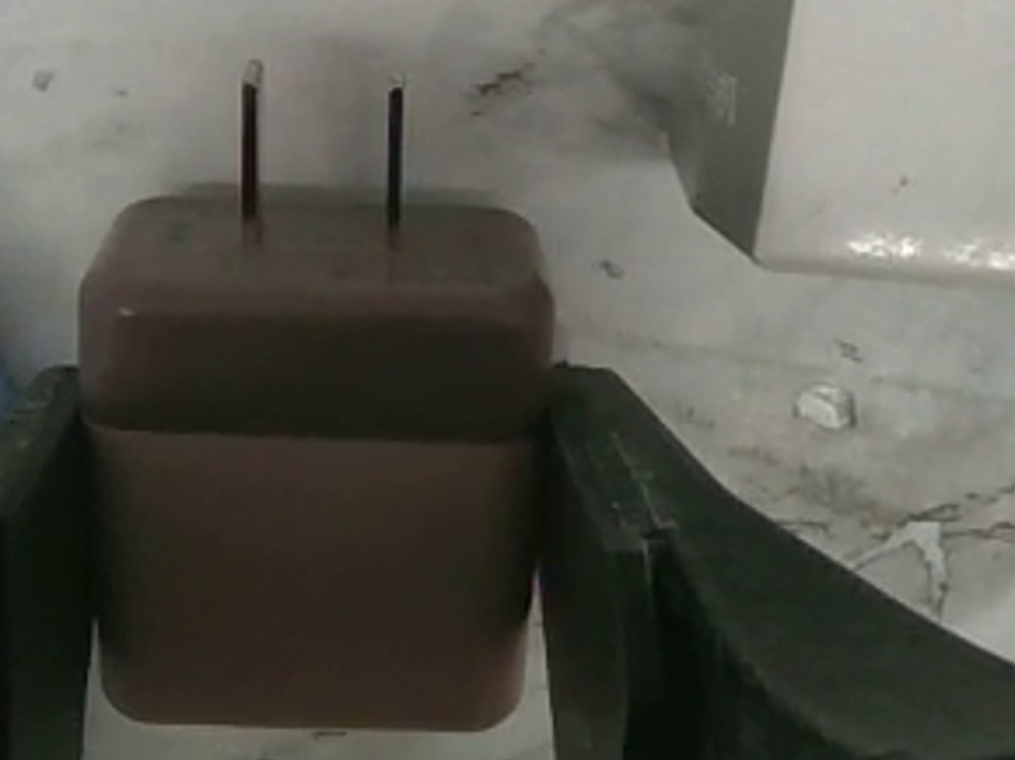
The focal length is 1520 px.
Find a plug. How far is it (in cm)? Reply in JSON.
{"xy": [309, 323], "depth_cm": 12.7}
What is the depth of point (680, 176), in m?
0.148
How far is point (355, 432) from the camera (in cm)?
13.0
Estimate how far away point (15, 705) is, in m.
0.103
